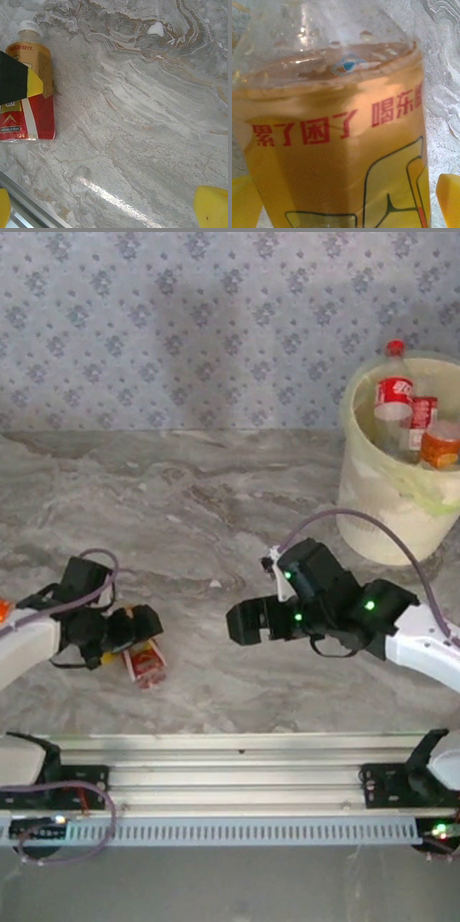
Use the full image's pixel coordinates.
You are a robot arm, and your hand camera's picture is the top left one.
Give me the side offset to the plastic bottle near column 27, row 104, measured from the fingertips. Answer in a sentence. Centering the tool tip on the plastic bottle near column 27, row 104 calls for a sideways translation of 3.7 inches to the left.
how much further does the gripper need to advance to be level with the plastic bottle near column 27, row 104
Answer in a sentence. Along the gripper's pointing direction, the plastic bottle near column 27, row 104 lies ahead of the fingertips by 6.9 inches.
